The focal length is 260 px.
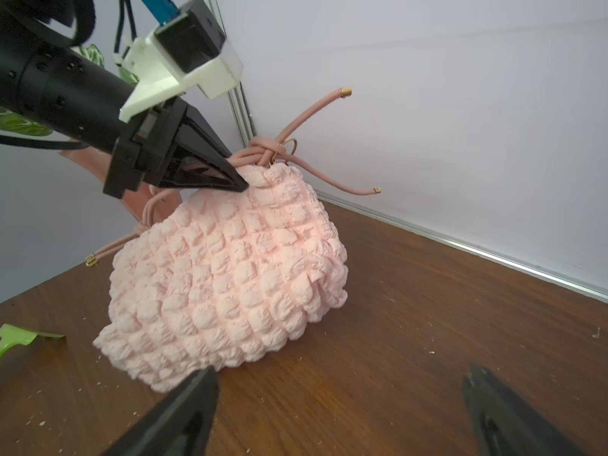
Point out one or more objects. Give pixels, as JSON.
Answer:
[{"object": "gold ring", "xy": [293, 145]}, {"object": "knotted strap", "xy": [263, 153]}]

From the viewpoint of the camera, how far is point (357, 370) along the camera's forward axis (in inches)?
12.27

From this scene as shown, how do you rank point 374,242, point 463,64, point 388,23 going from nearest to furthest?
1. point 463,64
2. point 388,23
3. point 374,242

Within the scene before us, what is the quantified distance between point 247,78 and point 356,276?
1.856 feet

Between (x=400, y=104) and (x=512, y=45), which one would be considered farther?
(x=400, y=104)

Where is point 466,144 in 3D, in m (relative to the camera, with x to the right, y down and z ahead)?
(0.247, -0.119, 0.364)

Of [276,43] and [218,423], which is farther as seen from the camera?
[276,43]

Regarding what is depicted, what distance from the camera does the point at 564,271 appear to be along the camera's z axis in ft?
1.078

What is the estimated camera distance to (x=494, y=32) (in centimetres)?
28.8

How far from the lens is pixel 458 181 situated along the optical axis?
394 mm

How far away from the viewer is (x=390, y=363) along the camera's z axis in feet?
1.011

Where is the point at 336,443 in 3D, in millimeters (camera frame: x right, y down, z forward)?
(34, 202, 254)

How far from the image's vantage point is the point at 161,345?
26.3 cm

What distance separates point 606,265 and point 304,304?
15.60 inches

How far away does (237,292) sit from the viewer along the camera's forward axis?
0.832 feet

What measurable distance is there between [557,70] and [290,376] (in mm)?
462

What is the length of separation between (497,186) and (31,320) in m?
0.830

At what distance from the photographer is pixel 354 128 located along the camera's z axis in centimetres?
51.0
